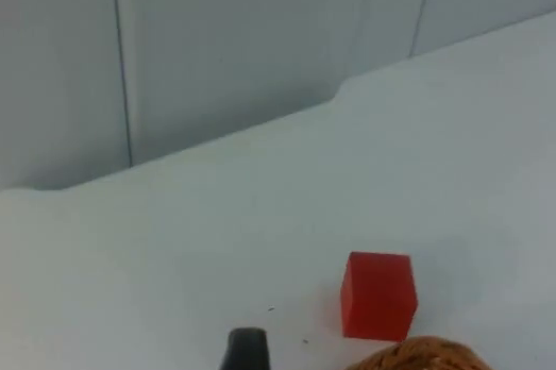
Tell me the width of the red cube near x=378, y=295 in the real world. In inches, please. 2.5 inches
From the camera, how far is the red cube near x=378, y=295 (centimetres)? 49.7 centimetres
